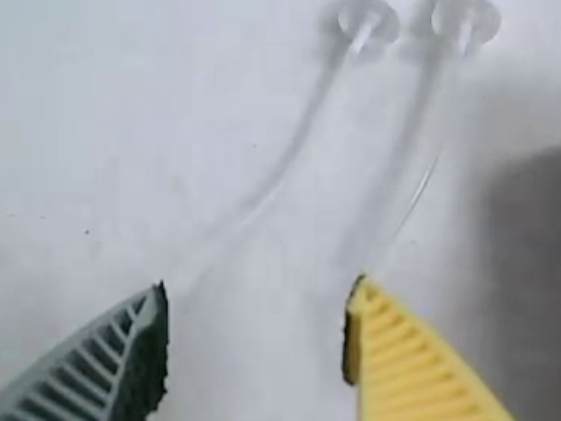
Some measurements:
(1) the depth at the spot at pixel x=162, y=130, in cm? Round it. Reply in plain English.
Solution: Roughly 25 cm.
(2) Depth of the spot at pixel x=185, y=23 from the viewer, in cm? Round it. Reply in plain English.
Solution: Its depth is about 28 cm.
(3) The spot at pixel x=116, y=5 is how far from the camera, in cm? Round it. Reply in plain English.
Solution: Somewhere near 29 cm.
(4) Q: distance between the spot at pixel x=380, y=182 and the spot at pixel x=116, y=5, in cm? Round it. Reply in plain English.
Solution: approx 15 cm
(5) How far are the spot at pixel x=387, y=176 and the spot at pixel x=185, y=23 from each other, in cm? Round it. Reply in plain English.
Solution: 11 cm or so.
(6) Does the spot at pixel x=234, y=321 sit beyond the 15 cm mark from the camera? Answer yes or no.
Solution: Yes.
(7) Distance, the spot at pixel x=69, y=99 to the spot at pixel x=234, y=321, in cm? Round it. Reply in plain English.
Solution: Around 12 cm, point to point.
